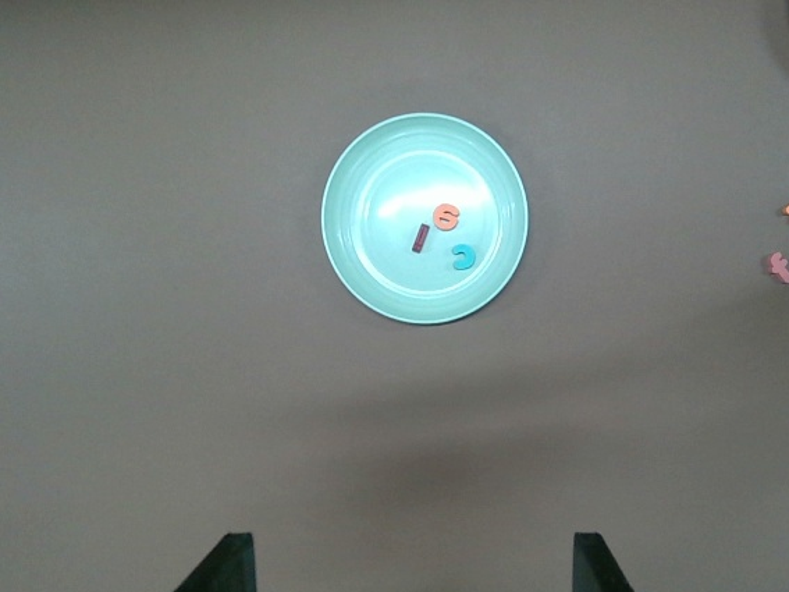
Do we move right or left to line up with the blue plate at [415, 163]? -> Left for the blue plate at [415, 163].
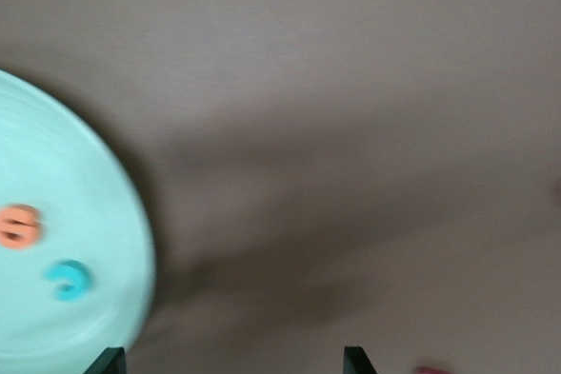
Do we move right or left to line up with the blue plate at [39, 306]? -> Left for the blue plate at [39, 306].
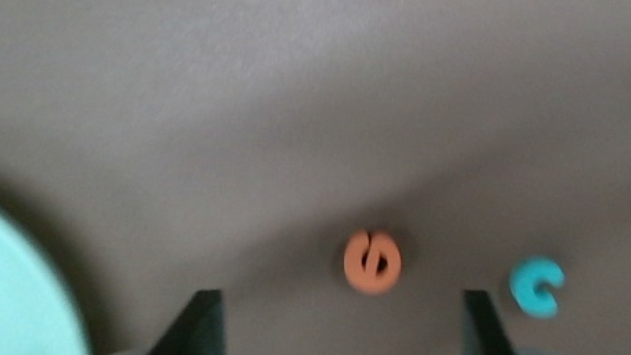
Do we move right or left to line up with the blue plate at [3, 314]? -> Left for the blue plate at [3, 314].
